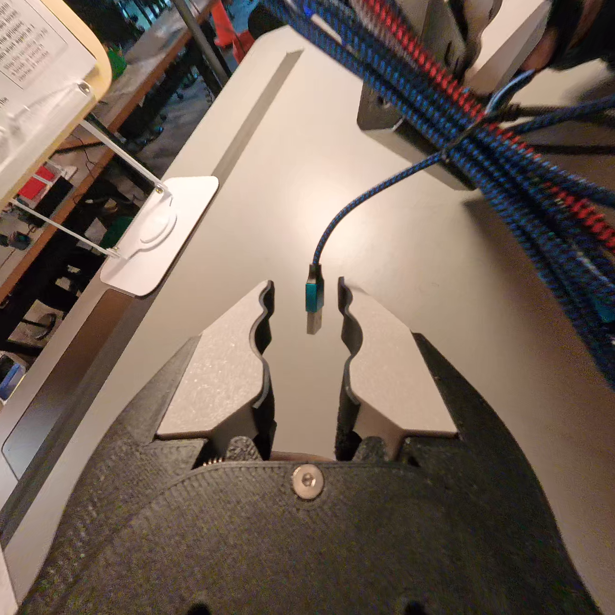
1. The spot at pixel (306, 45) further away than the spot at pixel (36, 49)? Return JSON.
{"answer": true}
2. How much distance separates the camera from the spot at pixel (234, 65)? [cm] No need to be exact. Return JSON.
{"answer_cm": 294}
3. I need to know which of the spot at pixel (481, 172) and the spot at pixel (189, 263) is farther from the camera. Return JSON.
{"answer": "spot at pixel (189, 263)"}
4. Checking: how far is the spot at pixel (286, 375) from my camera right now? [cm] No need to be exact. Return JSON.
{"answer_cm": 24}
